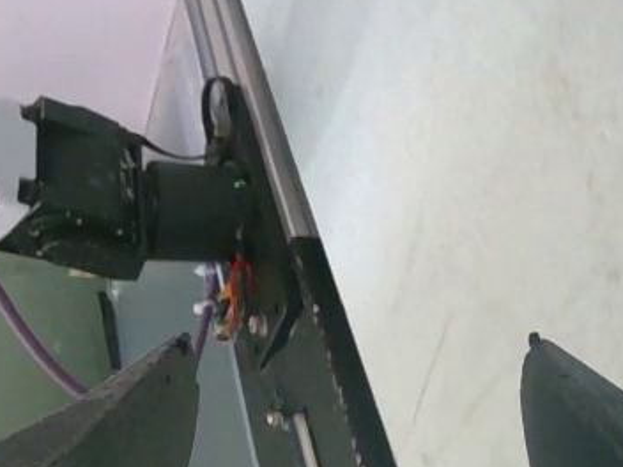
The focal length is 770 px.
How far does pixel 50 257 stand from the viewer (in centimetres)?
42.8

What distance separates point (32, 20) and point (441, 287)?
21.69 inches

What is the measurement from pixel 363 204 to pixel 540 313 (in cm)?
13.6

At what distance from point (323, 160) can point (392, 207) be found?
81 mm

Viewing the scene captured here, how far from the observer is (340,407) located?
1.226 feet

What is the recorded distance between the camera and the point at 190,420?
0.466 feet

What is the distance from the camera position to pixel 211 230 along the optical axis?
46.9 cm

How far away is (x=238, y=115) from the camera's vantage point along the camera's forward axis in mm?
512

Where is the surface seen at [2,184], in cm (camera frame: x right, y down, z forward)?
(-15.3, -2.4, 39.2)

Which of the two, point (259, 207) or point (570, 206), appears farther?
point (259, 207)

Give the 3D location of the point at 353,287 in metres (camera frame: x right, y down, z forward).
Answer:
(0.021, 0.026, 0.370)

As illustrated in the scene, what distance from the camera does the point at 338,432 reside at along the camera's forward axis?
373 millimetres

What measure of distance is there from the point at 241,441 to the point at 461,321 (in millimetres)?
260

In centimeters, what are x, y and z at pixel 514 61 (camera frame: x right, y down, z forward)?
(7.1, -6.0, 26.4)

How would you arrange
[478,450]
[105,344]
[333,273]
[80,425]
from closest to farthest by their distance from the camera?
1. [80,425]
2. [478,450]
3. [333,273]
4. [105,344]

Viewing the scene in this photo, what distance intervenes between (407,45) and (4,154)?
8.32 inches

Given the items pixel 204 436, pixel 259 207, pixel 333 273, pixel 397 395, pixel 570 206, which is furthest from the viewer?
pixel 204 436

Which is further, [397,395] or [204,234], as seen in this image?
[204,234]

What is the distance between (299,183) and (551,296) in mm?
241

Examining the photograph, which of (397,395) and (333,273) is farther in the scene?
(333,273)

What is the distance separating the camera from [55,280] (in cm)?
99.7

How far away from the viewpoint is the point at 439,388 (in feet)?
0.973

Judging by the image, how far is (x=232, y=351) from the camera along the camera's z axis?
524 millimetres
